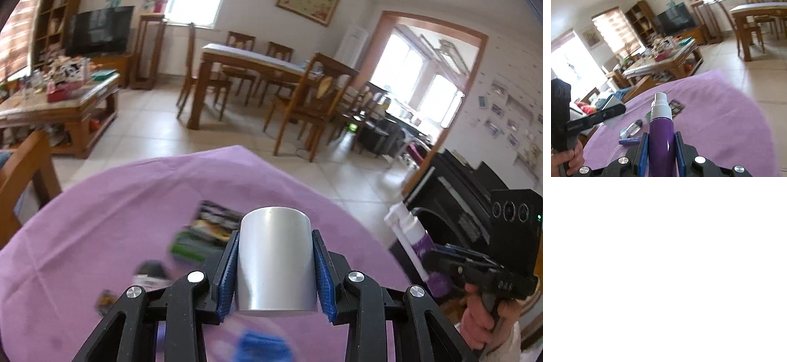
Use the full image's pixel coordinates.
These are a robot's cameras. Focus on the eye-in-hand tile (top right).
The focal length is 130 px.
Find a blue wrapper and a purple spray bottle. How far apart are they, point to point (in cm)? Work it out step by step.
Blue wrapper: pixel (630, 141), depth ≈ 32.6 cm
Purple spray bottle: pixel (662, 149), depth ≈ 10.0 cm
Difference across the image ≈ 10.3 cm
Depth difference = 32.6 − 10.0 = 22.6 cm
Straight-line distance = √(difference across the image² + depth difference²) = √(10.3² + 22.6²) = 24.8 cm
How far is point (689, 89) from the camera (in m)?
0.383
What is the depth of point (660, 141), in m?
0.103
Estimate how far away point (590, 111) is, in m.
1.074
